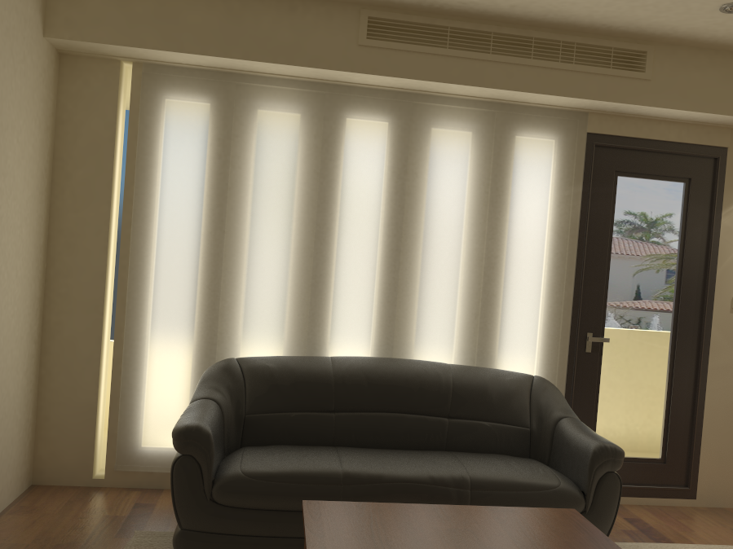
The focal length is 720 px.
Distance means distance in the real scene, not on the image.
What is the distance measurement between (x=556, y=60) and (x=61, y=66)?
3.04 metres

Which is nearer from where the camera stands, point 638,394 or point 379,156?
point 379,156

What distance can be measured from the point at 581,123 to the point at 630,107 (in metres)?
0.32

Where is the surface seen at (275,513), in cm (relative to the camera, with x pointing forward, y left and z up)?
(352, 45, -117)

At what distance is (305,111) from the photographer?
14.8 ft

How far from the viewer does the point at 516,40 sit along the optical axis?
4.47 meters

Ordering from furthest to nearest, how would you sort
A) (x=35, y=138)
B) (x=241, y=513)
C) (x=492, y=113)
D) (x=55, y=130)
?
(x=492, y=113) > (x=55, y=130) > (x=35, y=138) > (x=241, y=513)

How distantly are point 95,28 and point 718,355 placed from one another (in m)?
4.44

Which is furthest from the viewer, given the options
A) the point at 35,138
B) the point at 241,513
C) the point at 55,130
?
the point at 55,130

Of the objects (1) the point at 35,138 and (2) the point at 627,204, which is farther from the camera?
(2) the point at 627,204

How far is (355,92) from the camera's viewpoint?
4554 mm

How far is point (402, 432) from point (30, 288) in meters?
2.27

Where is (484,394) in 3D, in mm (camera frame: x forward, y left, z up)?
(4267, -702, -714)

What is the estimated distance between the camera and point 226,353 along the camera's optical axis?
4489 mm

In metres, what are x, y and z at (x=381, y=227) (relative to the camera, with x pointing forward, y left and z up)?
(4.59, -0.09, 0.30)

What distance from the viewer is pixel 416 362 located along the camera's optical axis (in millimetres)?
4375

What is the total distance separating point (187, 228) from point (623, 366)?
3009 mm

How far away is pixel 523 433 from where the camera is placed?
14.0 feet

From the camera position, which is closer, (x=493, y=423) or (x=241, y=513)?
(x=241, y=513)

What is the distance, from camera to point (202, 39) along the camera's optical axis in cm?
416

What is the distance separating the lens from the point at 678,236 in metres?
4.90

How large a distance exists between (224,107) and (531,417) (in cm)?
264

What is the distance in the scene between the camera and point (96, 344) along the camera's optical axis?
4417mm
